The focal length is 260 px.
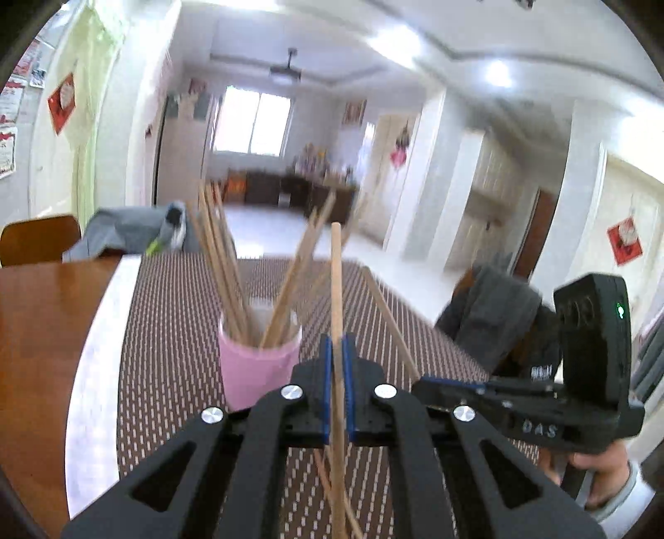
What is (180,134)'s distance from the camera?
2517 millimetres

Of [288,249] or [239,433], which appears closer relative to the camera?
[239,433]

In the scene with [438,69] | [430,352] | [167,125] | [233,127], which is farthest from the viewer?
[233,127]

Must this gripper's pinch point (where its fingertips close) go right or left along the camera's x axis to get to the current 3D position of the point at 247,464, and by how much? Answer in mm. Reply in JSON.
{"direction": "left", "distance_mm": 22}

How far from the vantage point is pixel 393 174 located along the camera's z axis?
11.180 feet

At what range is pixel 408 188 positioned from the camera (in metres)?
3.011

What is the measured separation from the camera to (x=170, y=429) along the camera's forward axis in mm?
189

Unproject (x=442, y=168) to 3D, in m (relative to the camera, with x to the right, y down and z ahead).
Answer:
(1.382, -1.389, 2.867)

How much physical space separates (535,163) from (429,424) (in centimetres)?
510.0

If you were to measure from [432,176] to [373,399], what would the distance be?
3.285 metres

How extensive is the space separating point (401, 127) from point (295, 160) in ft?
7.297

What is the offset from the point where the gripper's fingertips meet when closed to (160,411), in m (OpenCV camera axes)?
(-0.190, 0.113, 0.073)

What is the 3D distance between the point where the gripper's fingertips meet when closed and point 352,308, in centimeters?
38.5

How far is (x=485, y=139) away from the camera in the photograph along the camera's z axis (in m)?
2.569

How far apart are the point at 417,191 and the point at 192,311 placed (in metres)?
3.036

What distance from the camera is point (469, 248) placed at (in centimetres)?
340.7

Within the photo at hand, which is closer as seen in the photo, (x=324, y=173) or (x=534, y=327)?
(x=534, y=327)

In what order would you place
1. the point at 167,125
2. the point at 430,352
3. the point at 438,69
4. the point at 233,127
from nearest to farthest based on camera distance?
1. the point at 430,352
2. the point at 438,69
3. the point at 167,125
4. the point at 233,127

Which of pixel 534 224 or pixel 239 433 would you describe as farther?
pixel 534 224

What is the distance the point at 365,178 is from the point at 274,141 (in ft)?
6.651

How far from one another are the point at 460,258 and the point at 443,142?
5.355ft

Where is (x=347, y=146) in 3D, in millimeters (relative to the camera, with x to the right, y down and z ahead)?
(239, -2312, 4110)

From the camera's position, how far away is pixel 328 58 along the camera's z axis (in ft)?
8.756

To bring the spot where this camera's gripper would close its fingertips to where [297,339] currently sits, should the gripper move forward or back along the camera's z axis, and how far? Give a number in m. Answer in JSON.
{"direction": "forward", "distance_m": 0.093}

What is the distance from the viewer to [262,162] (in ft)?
14.172

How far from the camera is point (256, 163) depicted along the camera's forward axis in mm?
4277

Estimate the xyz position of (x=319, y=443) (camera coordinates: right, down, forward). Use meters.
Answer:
(-0.005, 0.052, 0.067)
